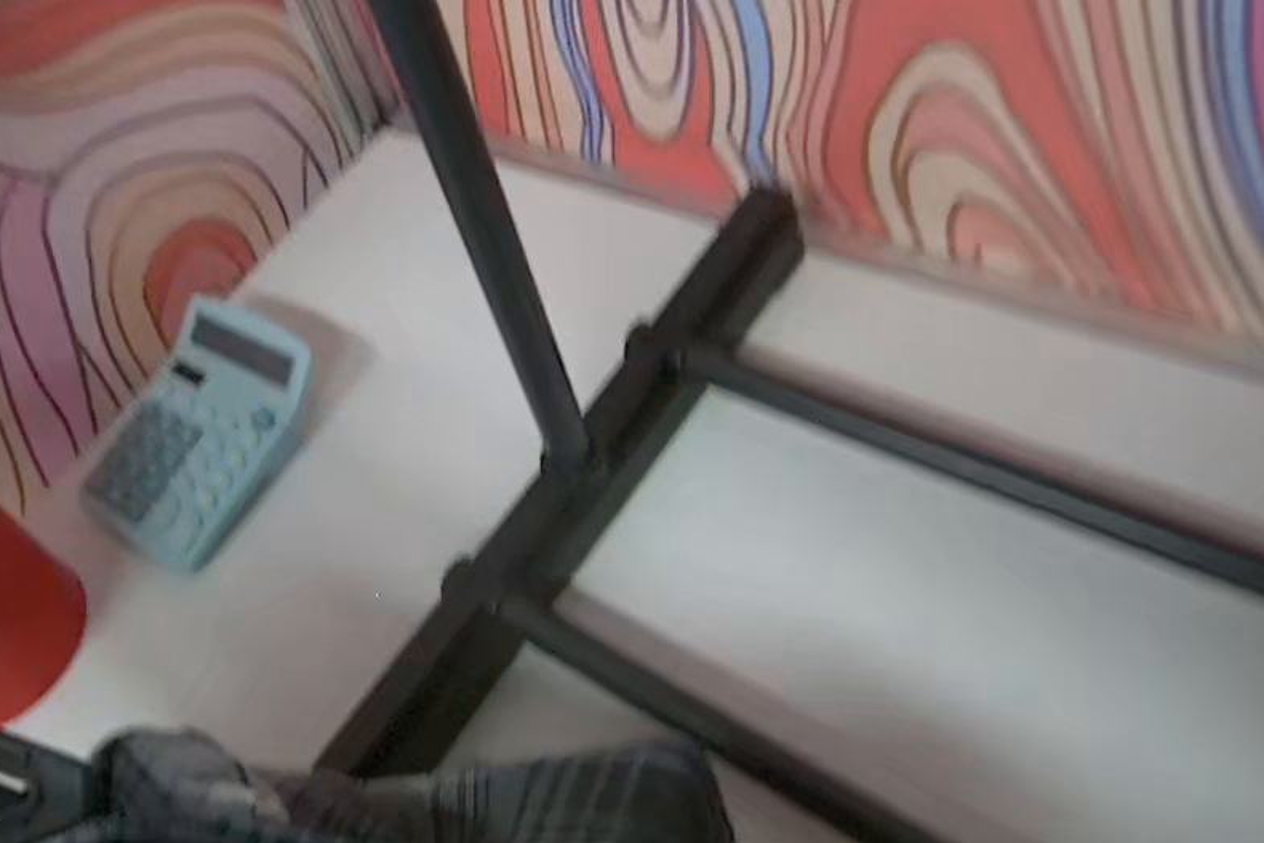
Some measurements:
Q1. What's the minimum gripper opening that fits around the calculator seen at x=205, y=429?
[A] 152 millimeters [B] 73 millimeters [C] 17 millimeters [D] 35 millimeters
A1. A

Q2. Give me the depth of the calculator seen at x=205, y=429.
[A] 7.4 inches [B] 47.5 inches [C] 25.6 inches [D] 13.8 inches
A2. C

